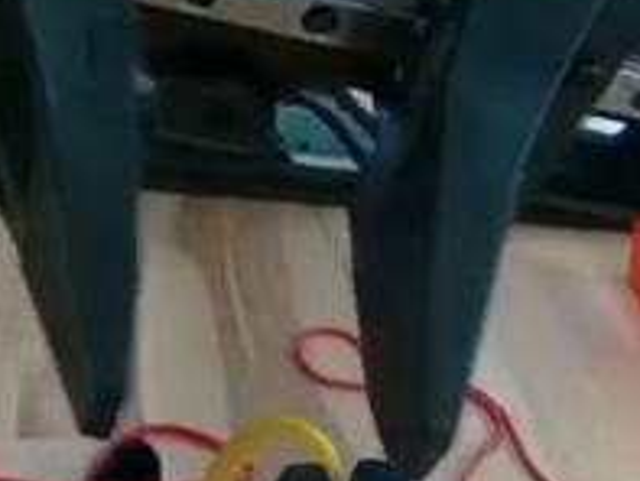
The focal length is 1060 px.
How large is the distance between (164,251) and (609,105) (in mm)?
303

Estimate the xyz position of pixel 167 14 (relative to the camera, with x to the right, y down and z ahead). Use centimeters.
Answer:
(-2.5, -3.6, 17.3)

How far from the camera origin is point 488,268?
0.134m

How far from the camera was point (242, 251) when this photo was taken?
1.570 feet

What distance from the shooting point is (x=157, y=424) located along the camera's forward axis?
36.4 centimetres

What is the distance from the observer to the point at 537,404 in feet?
1.389

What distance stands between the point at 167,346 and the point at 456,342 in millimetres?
290

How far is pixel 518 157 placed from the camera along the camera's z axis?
0.145 m

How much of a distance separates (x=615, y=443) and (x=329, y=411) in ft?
0.373

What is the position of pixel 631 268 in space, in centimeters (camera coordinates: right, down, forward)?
(15.1, 1.4, 52.7)

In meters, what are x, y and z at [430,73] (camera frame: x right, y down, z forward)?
(0.015, -0.023, 0.152)

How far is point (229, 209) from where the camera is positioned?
509 millimetres

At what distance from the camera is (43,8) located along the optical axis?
129mm

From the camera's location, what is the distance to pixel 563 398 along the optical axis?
0.432 meters

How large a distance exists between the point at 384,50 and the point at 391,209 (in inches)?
1.38

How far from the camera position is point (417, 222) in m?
0.140
